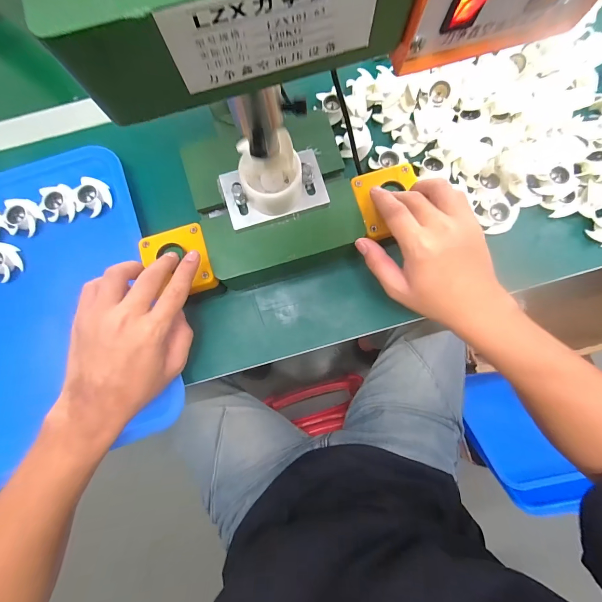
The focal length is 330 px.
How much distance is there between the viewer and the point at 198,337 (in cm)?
37.1

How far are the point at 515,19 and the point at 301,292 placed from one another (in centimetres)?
28.4

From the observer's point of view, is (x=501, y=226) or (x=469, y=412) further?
(x=469, y=412)

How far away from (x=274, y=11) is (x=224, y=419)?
0.540 metres

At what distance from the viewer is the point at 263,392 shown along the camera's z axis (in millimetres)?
1099

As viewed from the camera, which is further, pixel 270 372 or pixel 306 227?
pixel 270 372

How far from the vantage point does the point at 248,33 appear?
0.106 m

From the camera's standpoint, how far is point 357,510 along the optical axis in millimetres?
383

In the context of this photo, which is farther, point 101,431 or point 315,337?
point 315,337

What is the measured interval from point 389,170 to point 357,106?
0.393 ft

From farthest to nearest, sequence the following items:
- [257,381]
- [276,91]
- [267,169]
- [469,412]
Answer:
1. [257,381]
2. [469,412]
3. [267,169]
4. [276,91]

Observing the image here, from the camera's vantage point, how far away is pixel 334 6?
10.5 cm

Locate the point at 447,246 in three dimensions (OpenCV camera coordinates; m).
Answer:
(0.120, -0.044, 0.266)

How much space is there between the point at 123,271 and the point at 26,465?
16.8cm

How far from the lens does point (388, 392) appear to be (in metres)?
0.544

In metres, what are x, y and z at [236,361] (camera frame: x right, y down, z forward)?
(-0.074, 0.069, 0.370)

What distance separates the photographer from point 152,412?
318mm

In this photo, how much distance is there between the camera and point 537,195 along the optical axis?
0.377 m

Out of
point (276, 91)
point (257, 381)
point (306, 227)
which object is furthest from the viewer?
point (257, 381)

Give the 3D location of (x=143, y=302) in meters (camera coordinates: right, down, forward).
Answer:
(-0.134, 0.001, 0.276)

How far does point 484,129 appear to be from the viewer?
0.379 m

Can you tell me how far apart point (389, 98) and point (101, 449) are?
18.33 inches

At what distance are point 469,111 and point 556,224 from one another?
170 millimetres
